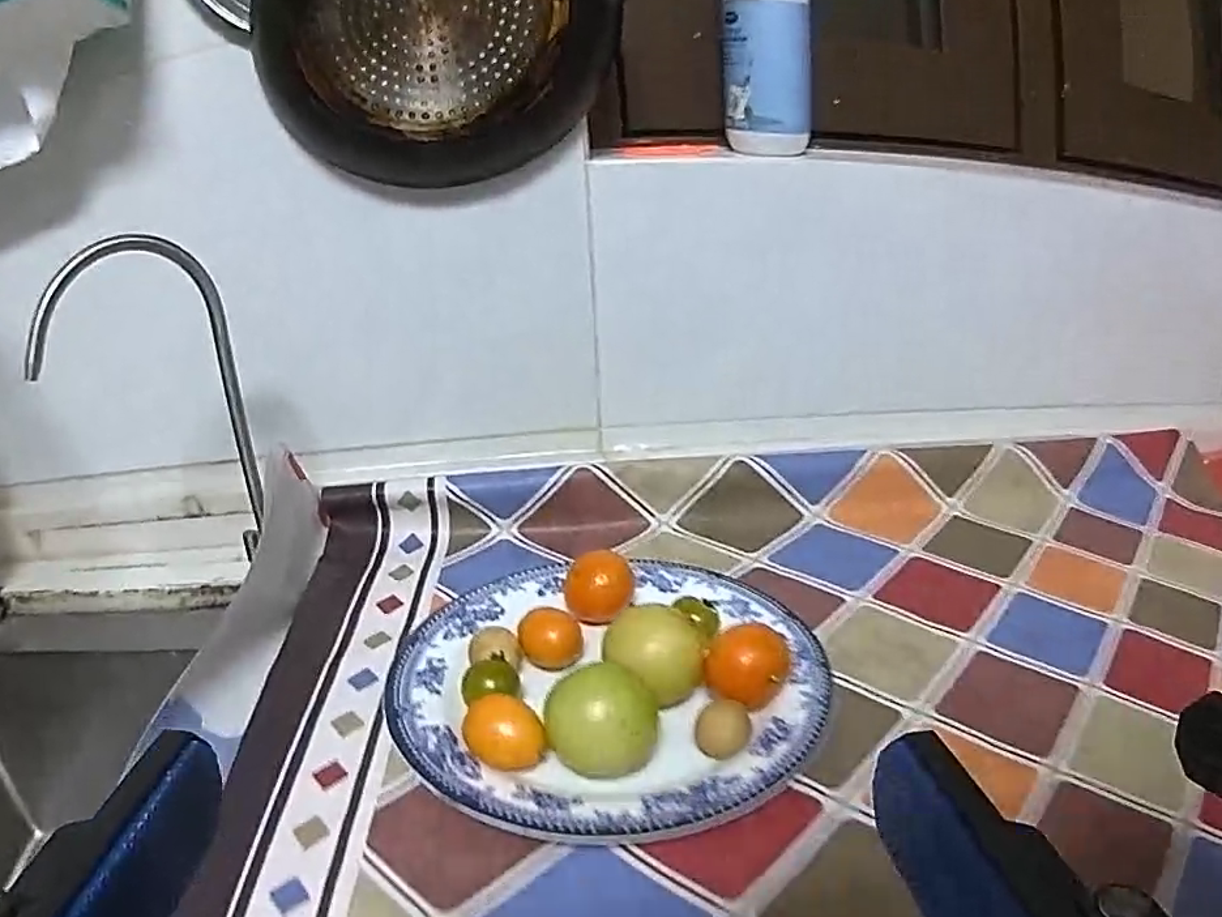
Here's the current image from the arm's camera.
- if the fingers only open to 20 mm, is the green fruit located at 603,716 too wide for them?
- yes
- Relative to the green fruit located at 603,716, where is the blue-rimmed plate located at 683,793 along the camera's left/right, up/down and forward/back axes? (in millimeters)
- right: 33 mm, down: 32 mm, back: 10 mm
